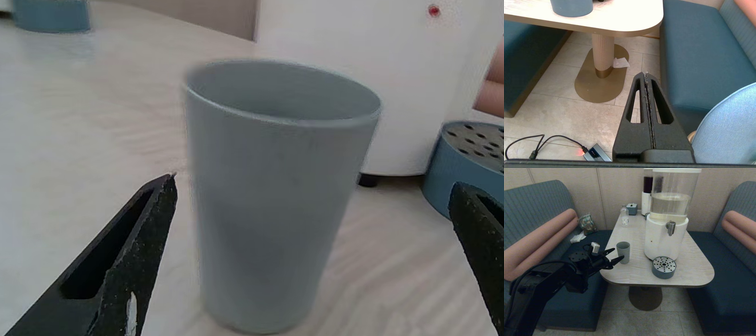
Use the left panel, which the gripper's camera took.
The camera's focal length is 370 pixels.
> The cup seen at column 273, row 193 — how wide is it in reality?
Approximately 6.6 centimeters.
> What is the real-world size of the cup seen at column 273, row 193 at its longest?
Approximately 12.7 centimeters.
